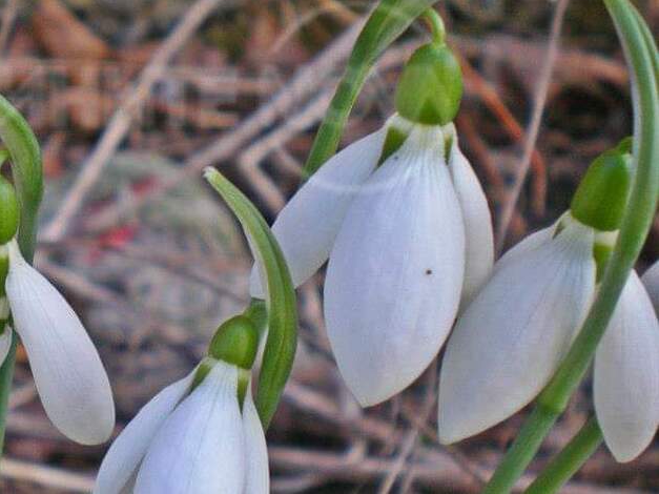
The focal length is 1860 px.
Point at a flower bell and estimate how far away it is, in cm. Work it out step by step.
Location: (394, 233)
Endpoints: (363, 404), (435, 41)
Size in the image = √((435 − 363)² + (404 − 41)²) = 370 px
Physical size ≈ 3.1 cm
Distance from the camera = focal length × physical size ÷ size in the image = 1860 × 3.1 ÷ 370 = 15.6 cm
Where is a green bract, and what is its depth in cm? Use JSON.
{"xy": [408, 11], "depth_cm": 15.5}
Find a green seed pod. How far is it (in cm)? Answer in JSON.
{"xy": [604, 190], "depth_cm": 15.7}
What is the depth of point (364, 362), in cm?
15.4
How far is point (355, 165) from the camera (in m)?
0.160
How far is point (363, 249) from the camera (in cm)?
15.4
